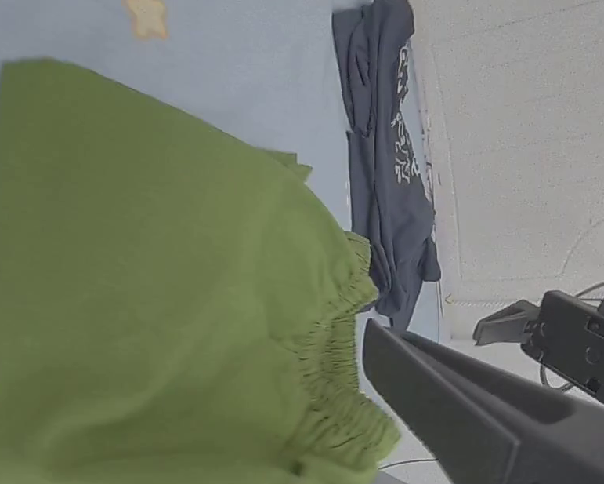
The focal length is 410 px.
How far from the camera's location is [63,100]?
0.124 metres

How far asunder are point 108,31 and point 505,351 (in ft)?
2.873

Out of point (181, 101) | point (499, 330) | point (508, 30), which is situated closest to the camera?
point (181, 101)

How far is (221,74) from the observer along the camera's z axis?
262 millimetres

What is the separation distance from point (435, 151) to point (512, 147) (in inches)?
6.14

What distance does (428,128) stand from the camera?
0.856 m

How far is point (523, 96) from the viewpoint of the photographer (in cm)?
76.3

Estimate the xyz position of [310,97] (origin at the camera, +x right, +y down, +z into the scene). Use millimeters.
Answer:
(12, -137, 384)

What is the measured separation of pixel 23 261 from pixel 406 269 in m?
0.520

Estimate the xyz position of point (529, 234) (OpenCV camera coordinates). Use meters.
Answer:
(0.444, 0.004, 0.790)

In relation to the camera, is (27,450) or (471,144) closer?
(27,450)

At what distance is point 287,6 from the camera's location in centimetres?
35.6

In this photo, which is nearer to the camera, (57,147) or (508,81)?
(57,147)

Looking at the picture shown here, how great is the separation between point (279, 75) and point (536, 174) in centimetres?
64.8

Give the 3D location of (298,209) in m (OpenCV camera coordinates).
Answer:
(-0.002, -0.019, 0.242)

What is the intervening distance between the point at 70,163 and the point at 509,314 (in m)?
0.294

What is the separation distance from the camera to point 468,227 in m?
0.845

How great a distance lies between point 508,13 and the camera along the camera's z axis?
0.752 meters

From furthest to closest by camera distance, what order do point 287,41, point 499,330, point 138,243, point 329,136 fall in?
point 329,136, point 287,41, point 499,330, point 138,243

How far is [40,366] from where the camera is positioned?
0.390 feet

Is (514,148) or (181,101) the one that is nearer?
(181,101)

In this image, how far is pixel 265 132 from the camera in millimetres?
310

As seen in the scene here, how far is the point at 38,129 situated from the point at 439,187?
839mm
